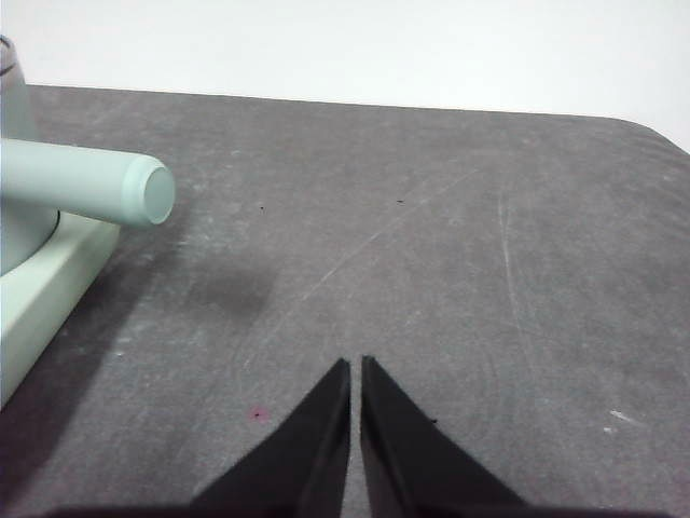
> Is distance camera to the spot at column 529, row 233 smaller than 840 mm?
Yes
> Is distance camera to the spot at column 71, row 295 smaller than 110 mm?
No
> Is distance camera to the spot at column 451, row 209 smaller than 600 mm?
Yes
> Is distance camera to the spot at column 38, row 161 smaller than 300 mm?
Yes
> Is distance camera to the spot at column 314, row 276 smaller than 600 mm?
Yes
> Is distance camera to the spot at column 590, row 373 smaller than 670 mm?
Yes
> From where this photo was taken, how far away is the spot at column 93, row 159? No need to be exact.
202 mm
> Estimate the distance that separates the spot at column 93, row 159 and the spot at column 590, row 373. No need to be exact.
281 mm
